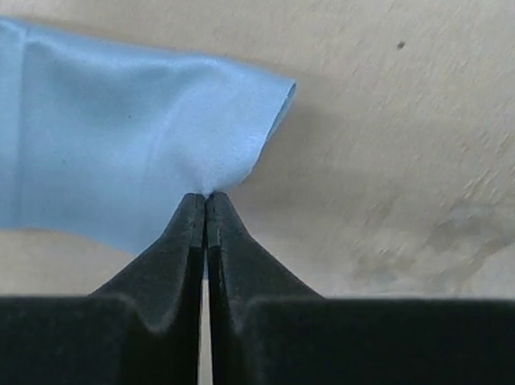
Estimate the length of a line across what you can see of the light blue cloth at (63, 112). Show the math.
Real size ≈ 6.3 cm
Opposite edges: (50, 227), (73, 34)
Size in the image = √((73 - 50)² + (227 - 34)²) = 194 px
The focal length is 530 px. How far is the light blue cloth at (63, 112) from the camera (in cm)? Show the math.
Depth = focal length × real size / size in the image = 530 × 6.3 / 194 = 17.2 cm
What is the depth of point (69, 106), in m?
0.164
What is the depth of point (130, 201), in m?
0.167
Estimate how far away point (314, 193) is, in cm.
19.3
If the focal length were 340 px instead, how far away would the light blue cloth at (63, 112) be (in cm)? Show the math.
Depth = focal length × real size / size in the image = 340 × 6.3 / 194 = 11.0 cm
